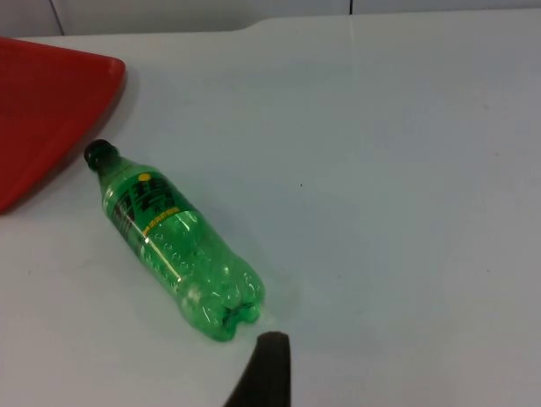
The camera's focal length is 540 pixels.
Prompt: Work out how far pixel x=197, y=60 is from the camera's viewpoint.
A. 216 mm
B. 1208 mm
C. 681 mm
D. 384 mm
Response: C. 681 mm

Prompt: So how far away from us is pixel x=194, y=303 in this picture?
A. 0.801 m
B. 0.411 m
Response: B. 0.411 m

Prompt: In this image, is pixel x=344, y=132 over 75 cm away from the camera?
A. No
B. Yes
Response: A. No

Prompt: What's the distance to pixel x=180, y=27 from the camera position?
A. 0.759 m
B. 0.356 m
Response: A. 0.759 m

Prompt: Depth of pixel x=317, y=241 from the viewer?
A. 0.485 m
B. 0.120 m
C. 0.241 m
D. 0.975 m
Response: A. 0.485 m

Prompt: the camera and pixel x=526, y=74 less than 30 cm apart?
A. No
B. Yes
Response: A. No

